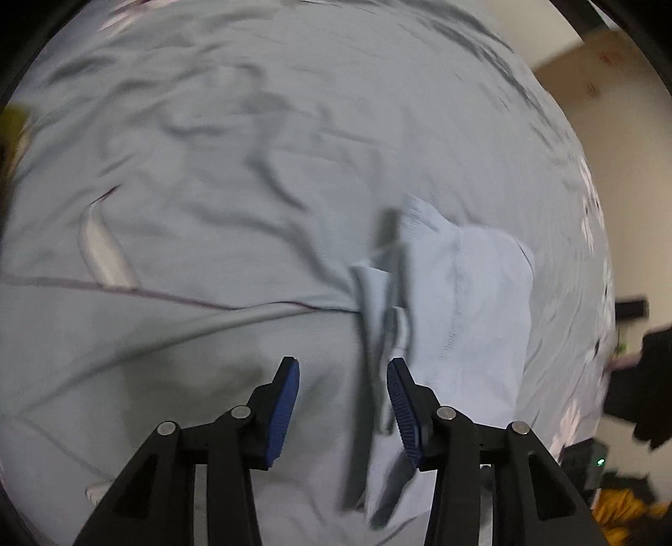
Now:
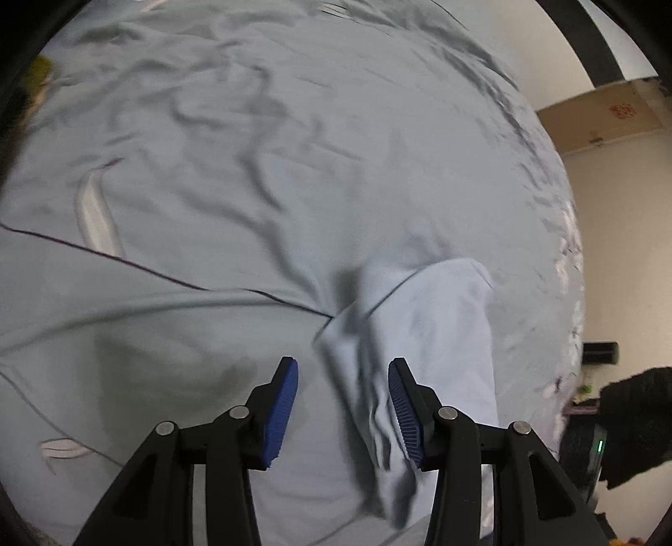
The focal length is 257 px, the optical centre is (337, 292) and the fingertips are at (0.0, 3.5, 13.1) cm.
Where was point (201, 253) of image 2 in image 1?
[224, 270]
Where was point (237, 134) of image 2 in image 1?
[240, 137]
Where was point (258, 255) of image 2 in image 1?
[287, 262]
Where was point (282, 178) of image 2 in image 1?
[297, 175]
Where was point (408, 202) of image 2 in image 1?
[433, 181]
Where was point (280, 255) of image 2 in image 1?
[311, 258]
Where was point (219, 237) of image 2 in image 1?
[240, 250]
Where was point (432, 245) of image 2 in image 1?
[464, 223]
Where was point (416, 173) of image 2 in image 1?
[435, 149]
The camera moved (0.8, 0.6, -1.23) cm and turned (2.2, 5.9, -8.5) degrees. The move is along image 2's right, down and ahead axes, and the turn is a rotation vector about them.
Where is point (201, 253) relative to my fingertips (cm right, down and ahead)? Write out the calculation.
Match in image 1: (224, 270)
Lens distortion: too large to triangulate
Depth: about 14.0 cm
Right of the camera: about -8.3 cm
Down from the camera: about -2.4 cm
From the fingertips = (right, down, depth) - fingertips = (-8.3, -2.4, 14.0) - (0.0, 3.5, 13.1) = (-8.3, -5.9, 0.9) cm
Would closing now pinch that exact spot? no
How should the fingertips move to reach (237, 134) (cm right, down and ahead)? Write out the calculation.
Match in image 1: (240, 137)
Lens distortion: too large to triangulate
Depth: about 14.4 cm
Right of the camera: about -6.9 cm
Down from the camera: about -10.9 cm
From the fingertips = (right, down, depth) - fingertips = (-6.9, -10.9, 14.4) - (0.0, 3.5, 13.1) = (-6.9, -14.4, 1.3) cm
Would closing now pinch that exact spot? no
